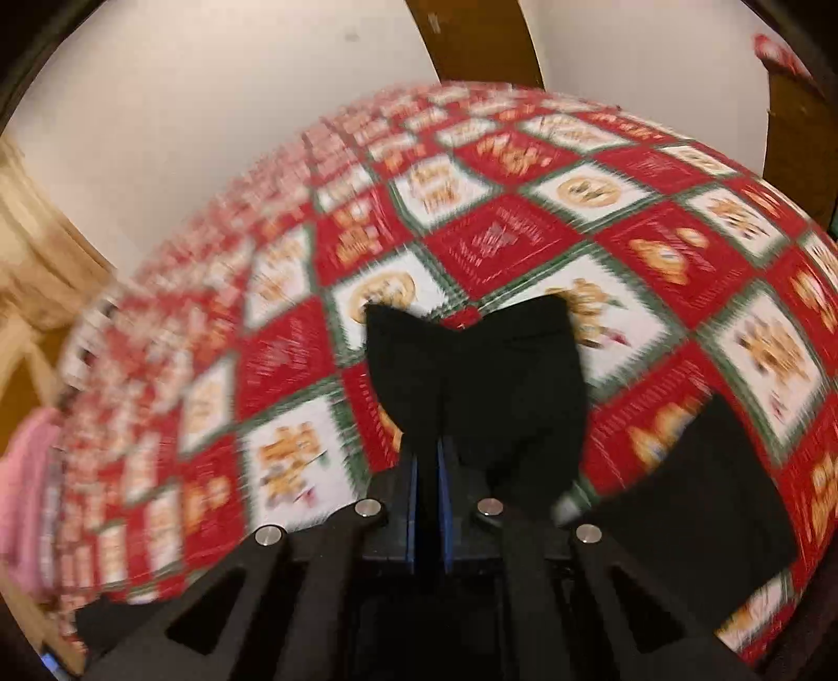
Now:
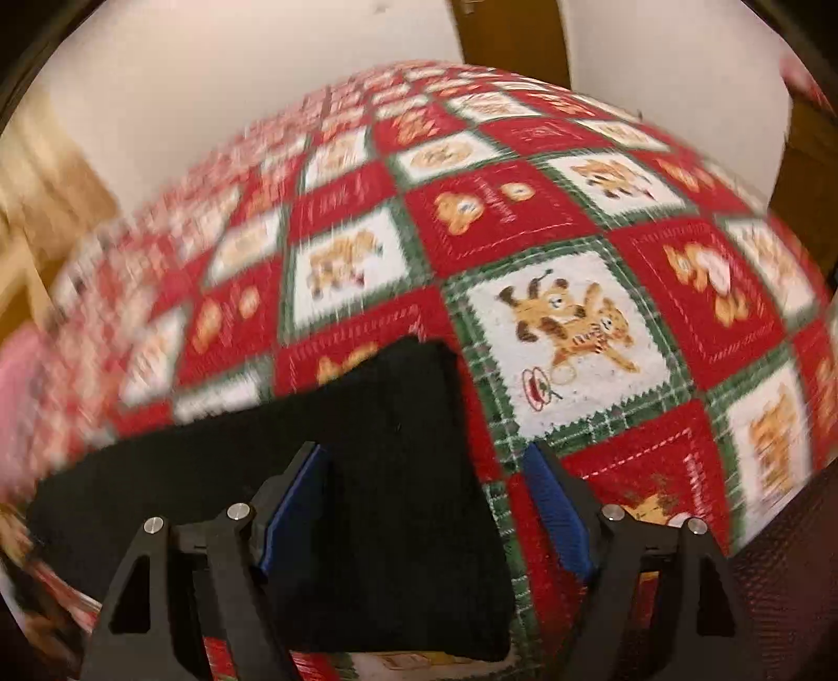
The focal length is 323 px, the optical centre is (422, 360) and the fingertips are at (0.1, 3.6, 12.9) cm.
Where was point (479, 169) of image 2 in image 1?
[643, 210]
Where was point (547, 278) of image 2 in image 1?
[757, 322]
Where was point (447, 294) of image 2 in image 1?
[707, 348]
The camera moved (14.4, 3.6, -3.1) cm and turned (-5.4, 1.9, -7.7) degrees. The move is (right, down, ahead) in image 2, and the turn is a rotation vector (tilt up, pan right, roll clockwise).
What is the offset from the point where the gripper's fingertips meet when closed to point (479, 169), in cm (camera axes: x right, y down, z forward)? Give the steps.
In image 1: (643, 210)
Lens distortion: too large to triangulate
Depth ≈ 22.0 cm
Right of the camera ≈ 4.5 cm
Down from the camera ≈ -15.1 cm
From the fingertips = (right, down, depth) − fingertips = (4.5, -15.1, 22.0) − (0.1, 3.6, 12.9) = (4.4, -18.7, 9.1) cm
Would the fingertips close on that exact spot? no
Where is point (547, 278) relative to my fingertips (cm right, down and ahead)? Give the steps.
In image 1: (757, 322)
Lens distortion: too large to triangulate
Depth ≈ 15.4 cm
Right of the camera ≈ 6.4 cm
Down from the camera ≈ -4.2 cm
From the fingertips = (right, down, depth) − fingertips = (6.4, -4.2, 15.4) − (0.1, 3.6, 12.9) = (6.3, -7.8, 2.5) cm
Would the fingertips close on that exact spot? no
